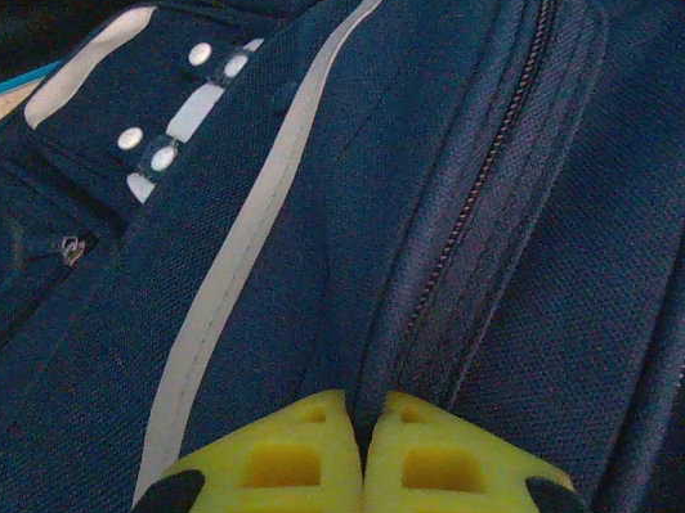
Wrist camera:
From this vantage point, how far off is the spot at (x=394, y=275) (inches)?
=> 3.2
Along the viewing direction, how far away is the zipper located at (x=486, y=175) (inches)?
=> 3.4
Is the spot at (x=645, y=403) more in the foreground than the spot at (x=278, y=300)?
=> yes
Give me the range from the camera to the spot at (x=603, y=441). (in inches)
=> 3.0
How far does the spot at (x=175, y=471) lie from the point of view of this shot (inches)?
=> 2.6
